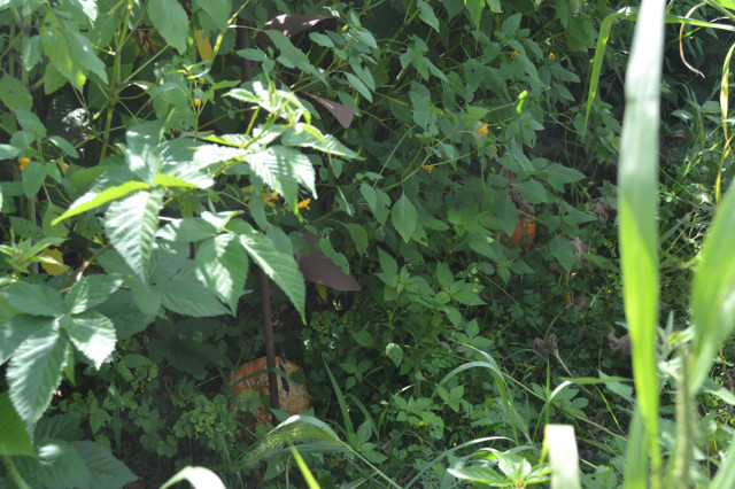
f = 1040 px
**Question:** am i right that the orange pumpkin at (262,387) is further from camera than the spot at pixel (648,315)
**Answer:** yep

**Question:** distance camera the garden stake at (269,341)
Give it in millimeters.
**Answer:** 1895 millimeters

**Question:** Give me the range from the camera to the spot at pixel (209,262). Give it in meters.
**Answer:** 1.262 meters

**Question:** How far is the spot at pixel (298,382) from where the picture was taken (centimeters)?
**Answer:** 207.3 centimeters

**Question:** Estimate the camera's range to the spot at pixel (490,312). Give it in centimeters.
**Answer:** 246.7 centimeters

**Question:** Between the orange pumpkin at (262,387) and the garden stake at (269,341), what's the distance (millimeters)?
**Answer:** 202 millimeters

